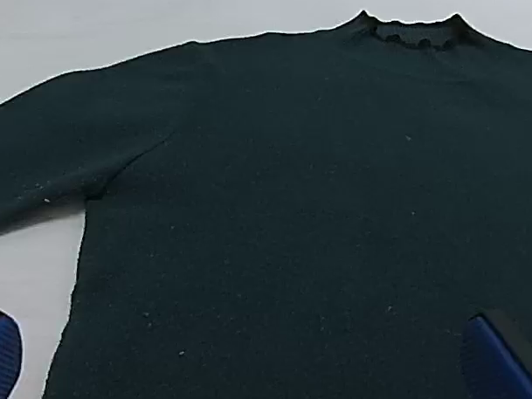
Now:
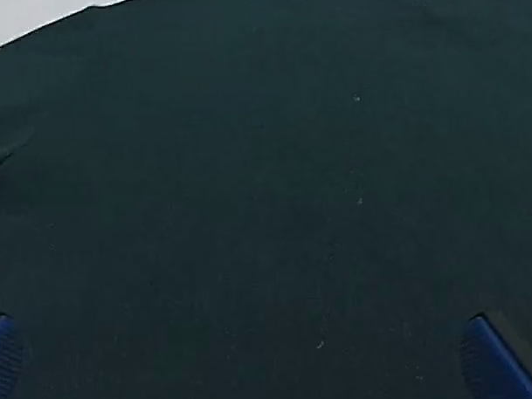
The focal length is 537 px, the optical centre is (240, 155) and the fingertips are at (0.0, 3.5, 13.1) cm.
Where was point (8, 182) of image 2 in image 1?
[134, 179]
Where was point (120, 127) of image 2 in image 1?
[232, 145]
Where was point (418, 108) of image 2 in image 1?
[456, 149]
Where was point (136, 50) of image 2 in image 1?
[237, 84]
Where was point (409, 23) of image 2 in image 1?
[447, 82]
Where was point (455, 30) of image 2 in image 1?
[484, 91]
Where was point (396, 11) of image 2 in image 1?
[436, 72]
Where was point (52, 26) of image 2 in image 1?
[158, 54]
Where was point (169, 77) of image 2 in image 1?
[267, 109]
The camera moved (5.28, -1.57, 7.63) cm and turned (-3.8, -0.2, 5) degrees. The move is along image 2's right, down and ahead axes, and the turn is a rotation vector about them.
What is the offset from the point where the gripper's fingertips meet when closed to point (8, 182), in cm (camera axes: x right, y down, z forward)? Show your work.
In image 1: (134, 179)
Lens distortion: too large to triangulate
Depth by eye ≈ 24.1 cm
Right of the camera ≈ -11.1 cm
Down from the camera ≈ 1.3 cm
Offset = (right, down, depth) − fingertips = (-11.1, 1.3, 24.1) − (0.0, 3.5, 13.1) = (-11.1, -2.2, 11.0) cm
Is that point where the fingertips would close? no
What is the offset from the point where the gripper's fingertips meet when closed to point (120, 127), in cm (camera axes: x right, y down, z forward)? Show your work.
In image 1: (232, 145)
Lens distortion: small
Corrected for the turn = (232, 145) rotated by (3.8, 0.2, -5) degrees = (231, 110)
Parallax in x = 231 − 120 = 111 px
Pixels from centre = 231 − 240 = -9 px
Depth = (focal length × move right − pixels from centre × move ahead) ÷ parallax = (537 × 5.28 − (-9) × 7.63) ÷ 111 = (2835.36 − (-68.67)) ÷ 111 = 2904.03 ÷ 111 = 26.2 cm
Right of the camera = (x − centre x) × depth ÷ focal length = (120 − 240) × 26.2 ÷ 537 = -5.9 cm
Down from the camera = (y − centre y) × depth ÷ focal length = (127 − 155) × 26.2 ÷ 537 = -1.4 cm
Offset = (right, down, depth) − fingertips = (-5.9, -1.4, 26.2) − (0.0, 3.5, 13.1) = (-5.9, -4.9, 13.1) cm
Is that point where the fingertips would close? no
